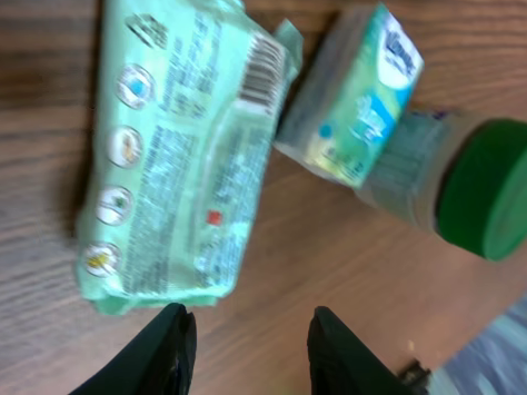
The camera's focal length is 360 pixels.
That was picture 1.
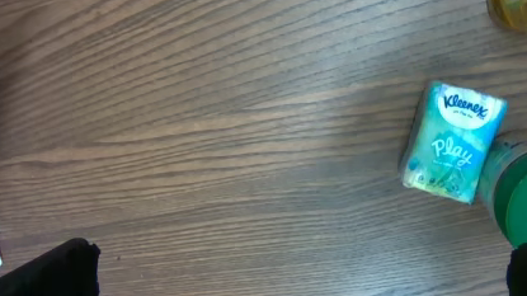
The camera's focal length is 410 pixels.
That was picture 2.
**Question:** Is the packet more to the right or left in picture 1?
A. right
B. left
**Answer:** A

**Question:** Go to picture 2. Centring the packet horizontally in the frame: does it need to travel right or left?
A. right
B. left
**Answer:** B

